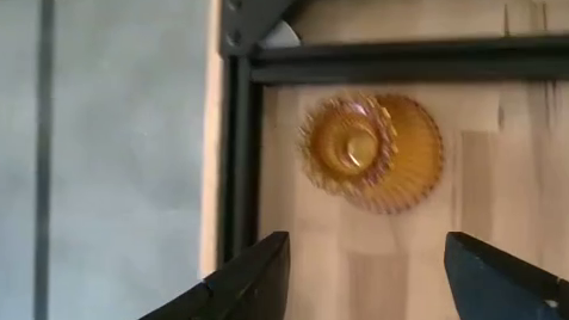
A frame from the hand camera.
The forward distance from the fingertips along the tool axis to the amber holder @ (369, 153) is 5.4 cm.
